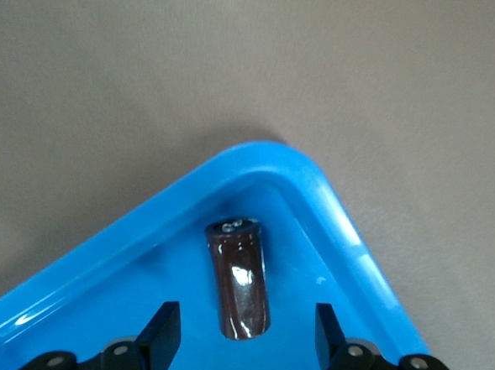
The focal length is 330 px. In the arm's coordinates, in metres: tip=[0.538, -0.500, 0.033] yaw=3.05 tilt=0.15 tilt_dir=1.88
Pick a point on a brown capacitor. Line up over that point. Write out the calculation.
Brown capacitor: at (239, 277)
Where the gripper would land: (247, 317)
Gap right in the image ≈ -0.002 m
Gap up in the image ≈ 0.024 m
Image right, in the arm's axes = (cos(yaw), sin(yaw)) = (cos(3.05), sin(3.05)) = (-0.996, 0.091)
Image up, in the arm's axes = (-sin(yaw), cos(yaw)) = (-0.091, -0.996)
Move = gap right · image right + gap up · image up = -0.002 · (-0.996, 0.091) + 0.024 · (-0.091, -0.996) = (0.000, -0.024) m
Target = tip + move = (0.538, -0.500) + (0.000, -0.024) = (0.538, -0.524) m
Distance to move = √(0.000² + (-0.024)²) = 0.024 m
Already lined up (within 0.02 m)? 0.024 ≥ 0.02, so no
